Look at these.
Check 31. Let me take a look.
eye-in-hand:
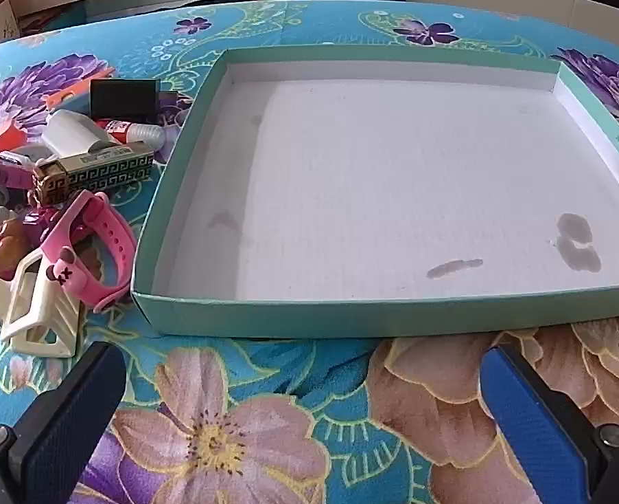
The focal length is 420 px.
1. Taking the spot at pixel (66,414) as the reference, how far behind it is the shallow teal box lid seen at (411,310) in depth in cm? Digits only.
8.3
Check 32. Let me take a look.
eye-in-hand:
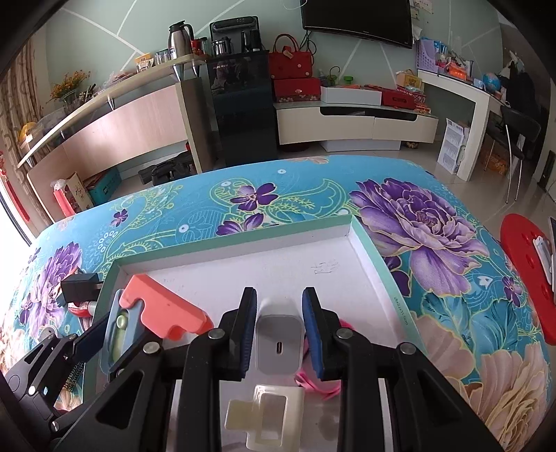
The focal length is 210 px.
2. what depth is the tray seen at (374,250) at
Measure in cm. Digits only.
18.6
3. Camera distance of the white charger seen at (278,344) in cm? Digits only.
11.0
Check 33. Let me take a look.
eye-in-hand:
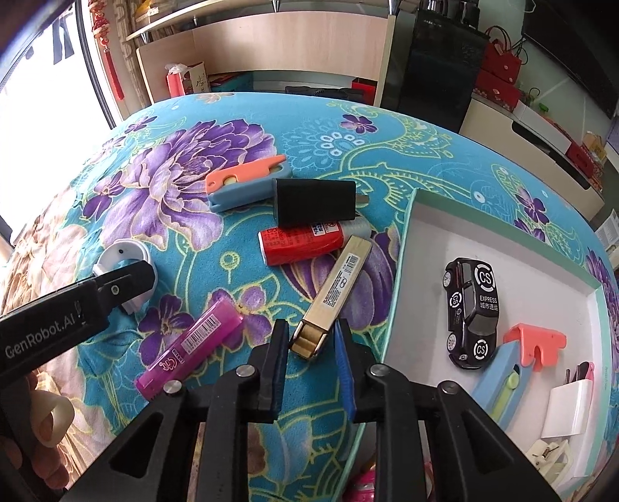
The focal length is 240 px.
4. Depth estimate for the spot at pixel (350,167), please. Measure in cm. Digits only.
20.2
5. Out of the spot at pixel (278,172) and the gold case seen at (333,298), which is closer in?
gold case seen at (333,298)
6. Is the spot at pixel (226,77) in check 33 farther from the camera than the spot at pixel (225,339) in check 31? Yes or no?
yes
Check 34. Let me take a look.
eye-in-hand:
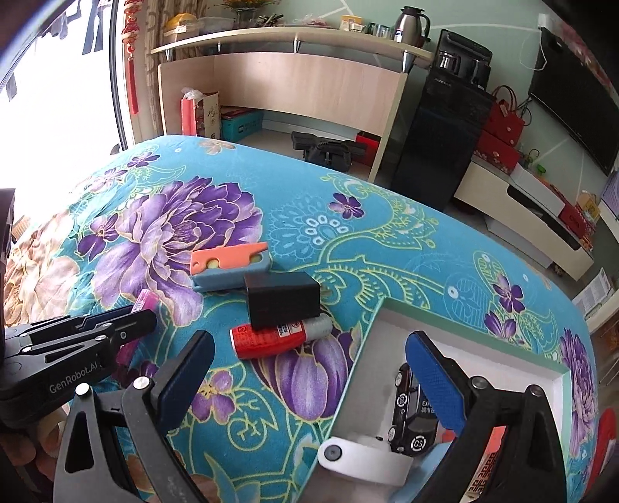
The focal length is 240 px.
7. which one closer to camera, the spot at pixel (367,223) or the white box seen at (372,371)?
white box seen at (372,371)
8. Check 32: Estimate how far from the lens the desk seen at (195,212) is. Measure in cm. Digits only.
29.1
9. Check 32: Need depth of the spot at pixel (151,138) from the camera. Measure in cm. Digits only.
113.6
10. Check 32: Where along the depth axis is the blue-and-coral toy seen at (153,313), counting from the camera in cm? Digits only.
11.6
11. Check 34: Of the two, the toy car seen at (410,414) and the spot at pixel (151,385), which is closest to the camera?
spot at pixel (151,385)
